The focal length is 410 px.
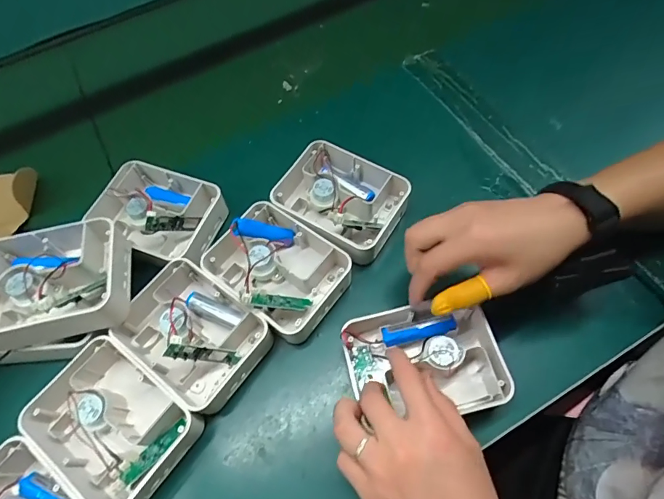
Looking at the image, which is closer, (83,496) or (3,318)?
(83,496)

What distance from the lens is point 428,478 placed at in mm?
271

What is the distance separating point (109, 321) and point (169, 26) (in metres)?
1.20

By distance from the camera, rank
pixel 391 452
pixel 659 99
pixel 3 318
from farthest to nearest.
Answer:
1. pixel 659 99
2. pixel 3 318
3. pixel 391 452

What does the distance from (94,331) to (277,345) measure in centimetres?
16.8

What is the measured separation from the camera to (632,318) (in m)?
0.40

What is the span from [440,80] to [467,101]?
48 millimetres

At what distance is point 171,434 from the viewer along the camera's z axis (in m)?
0.36

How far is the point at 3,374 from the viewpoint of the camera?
432 millimetres

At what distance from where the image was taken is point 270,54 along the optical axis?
23.20 inches

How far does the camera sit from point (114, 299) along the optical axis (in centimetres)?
37.3

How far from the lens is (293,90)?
59.2cm

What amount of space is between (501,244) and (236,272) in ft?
0.84

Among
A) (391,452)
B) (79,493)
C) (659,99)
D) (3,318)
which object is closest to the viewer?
(391,452)

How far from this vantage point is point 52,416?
375 millimetres

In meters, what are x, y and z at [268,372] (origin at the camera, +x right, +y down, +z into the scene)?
(-0.062, 0.121, 0.405)

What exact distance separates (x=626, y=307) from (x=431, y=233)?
218mm

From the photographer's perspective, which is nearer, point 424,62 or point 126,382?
point 126,382

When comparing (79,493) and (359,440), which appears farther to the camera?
(79,493)

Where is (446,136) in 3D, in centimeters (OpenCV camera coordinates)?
(15.3, -15.1, 55.2)

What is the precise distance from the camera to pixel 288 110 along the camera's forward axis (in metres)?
0.56

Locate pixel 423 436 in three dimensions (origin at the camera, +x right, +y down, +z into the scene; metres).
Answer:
(0.061, 0.126, 0.279)

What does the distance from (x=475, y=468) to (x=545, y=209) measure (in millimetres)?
197
